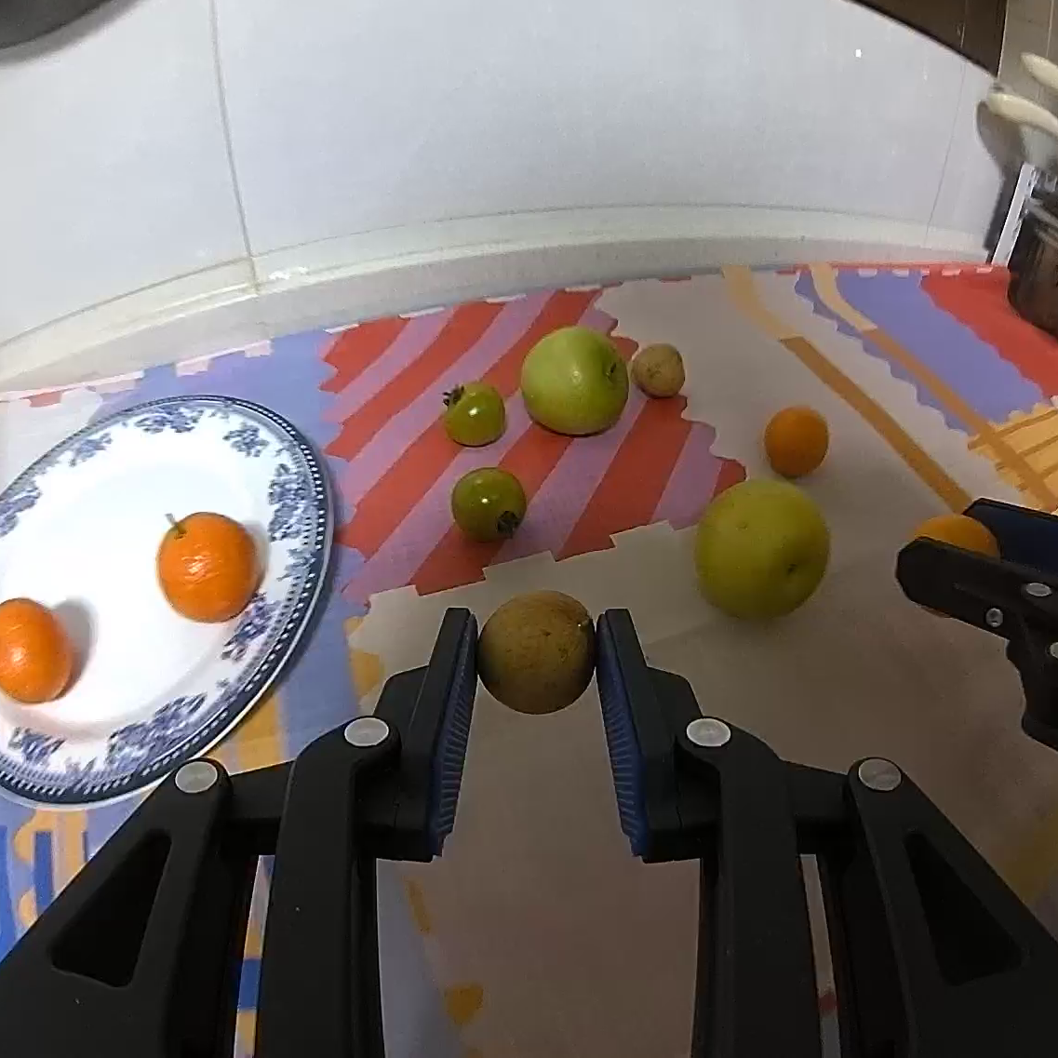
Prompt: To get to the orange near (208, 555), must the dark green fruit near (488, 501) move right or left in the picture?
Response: left

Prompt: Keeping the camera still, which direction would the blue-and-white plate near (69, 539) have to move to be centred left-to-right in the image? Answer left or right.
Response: right

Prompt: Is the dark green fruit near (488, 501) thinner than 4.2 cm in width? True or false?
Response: True.

